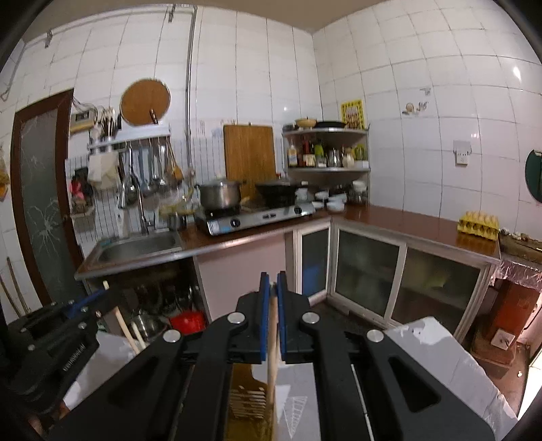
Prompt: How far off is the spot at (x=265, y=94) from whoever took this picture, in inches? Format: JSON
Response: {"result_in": 61.4}

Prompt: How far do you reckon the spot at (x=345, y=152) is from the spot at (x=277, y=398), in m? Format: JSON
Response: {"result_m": 1.737}

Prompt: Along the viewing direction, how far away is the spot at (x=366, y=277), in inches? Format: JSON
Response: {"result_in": 48.9}

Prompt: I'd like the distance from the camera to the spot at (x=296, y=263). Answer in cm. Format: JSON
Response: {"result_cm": 128.4}

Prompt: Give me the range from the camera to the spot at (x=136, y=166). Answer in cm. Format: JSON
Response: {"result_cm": 112.0}

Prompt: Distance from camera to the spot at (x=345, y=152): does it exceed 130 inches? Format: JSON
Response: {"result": false}

